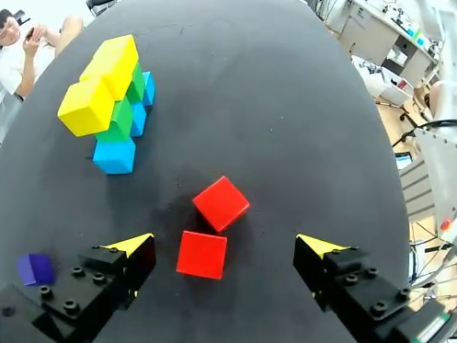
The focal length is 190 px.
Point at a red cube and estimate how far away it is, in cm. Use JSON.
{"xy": [220, 203], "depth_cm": 13.7}
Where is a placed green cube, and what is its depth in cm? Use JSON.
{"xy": [121, 117], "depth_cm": 13.8}
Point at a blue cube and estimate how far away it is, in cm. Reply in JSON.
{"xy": [114, 155], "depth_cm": 14.6}
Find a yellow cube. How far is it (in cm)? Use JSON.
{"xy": [85, 111], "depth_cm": 9.9}
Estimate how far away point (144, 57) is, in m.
0.254
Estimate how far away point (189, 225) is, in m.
0.157
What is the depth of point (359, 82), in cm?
26.2
